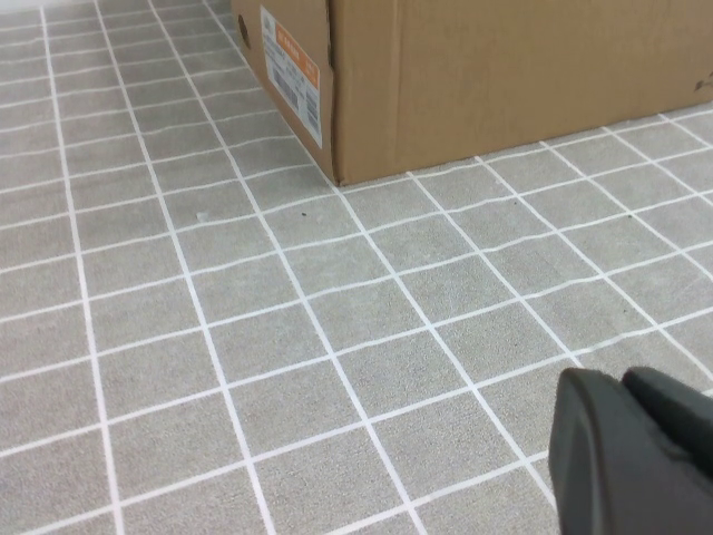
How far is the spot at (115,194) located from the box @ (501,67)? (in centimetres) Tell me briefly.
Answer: Straight-line distance, the spot at (115,194) to the box @ (501,67): 23.7 cm.
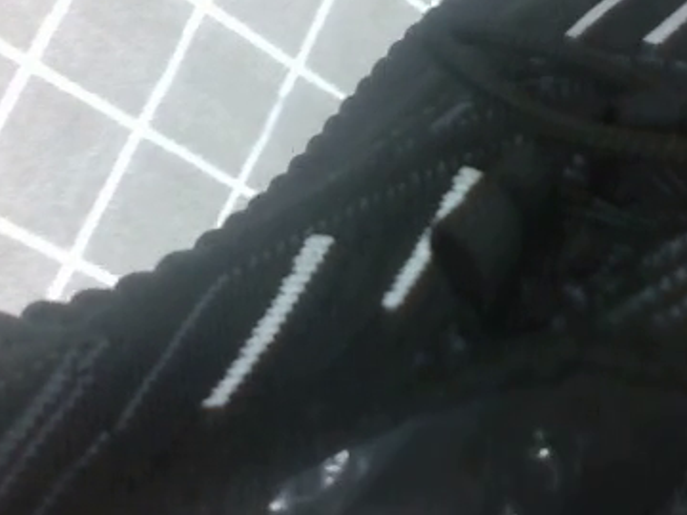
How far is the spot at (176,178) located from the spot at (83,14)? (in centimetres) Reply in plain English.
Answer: Straight-line distance, the spot at (176,178) to the spot at (83,14): 6.0 cm.
